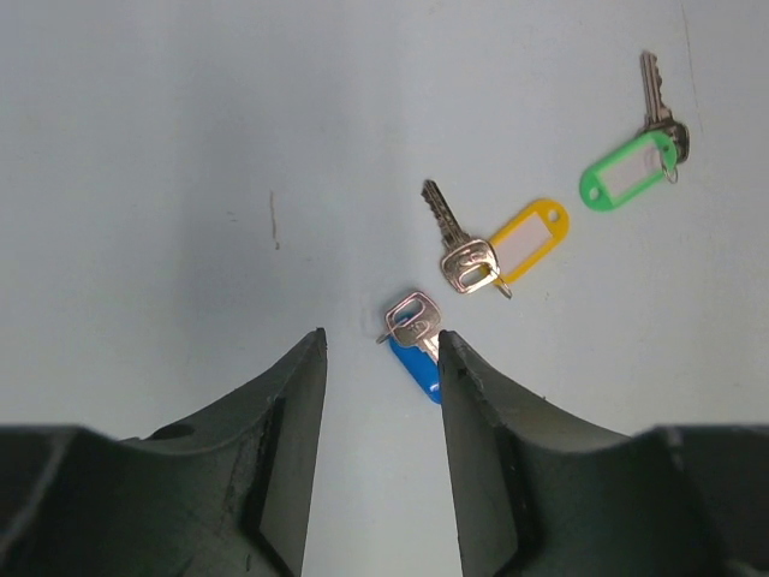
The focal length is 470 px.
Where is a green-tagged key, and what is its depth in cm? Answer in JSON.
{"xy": [647, 161], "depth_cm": 22.0}
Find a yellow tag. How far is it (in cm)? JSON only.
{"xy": [537, 228], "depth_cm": 21.8}
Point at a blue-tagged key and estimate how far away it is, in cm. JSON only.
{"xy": [412, 321], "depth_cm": 21.6}
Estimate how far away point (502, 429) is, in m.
0.08
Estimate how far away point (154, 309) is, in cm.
20.5
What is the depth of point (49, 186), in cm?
19.5
